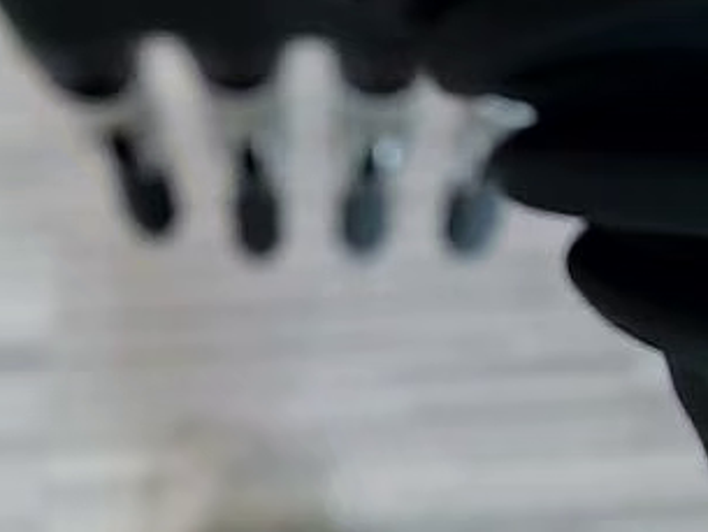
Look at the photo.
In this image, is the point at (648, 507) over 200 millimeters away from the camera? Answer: Yep.
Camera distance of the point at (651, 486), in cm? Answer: 54.2 centimeters.
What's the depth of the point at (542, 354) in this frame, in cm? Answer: 58.4 centimeters.
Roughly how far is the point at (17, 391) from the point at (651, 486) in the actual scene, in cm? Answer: 48.5 centimeters.
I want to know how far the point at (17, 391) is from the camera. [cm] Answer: 53.1 centimeters.
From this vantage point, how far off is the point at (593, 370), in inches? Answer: 22.9 inches.
